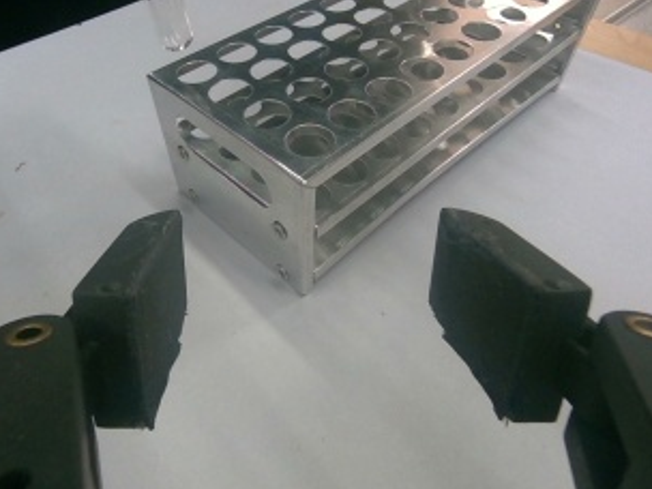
In this photo, of pixel (335, 421) and pixel (104, 106), the one closer to the camera is pixel (335, 421).
The distance from the camera to pixel (277, 297) comes out to 21.8 centimetres.
Comparing pixel (575, 342) and pixel (584, 43), the smaller distance from the camera belongs to pixel (575, 342).
From where the picture was taken, pixel (269, 457) is about 17.3 centimetres away.
Looking through the camera, pixel (221, 80) is about 20.1 centimetres away.
